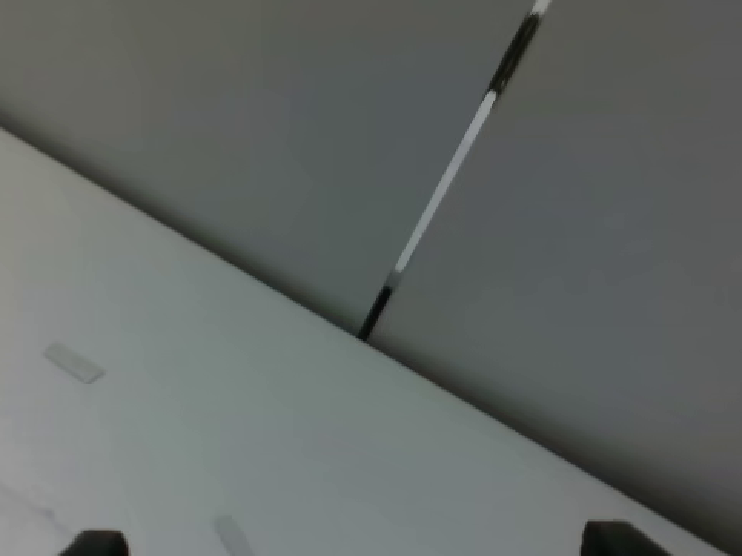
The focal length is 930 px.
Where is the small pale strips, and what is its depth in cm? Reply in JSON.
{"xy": [72, 361], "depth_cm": 50.8}
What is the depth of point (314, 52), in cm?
47.5
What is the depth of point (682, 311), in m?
0.493
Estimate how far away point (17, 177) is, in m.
0.578
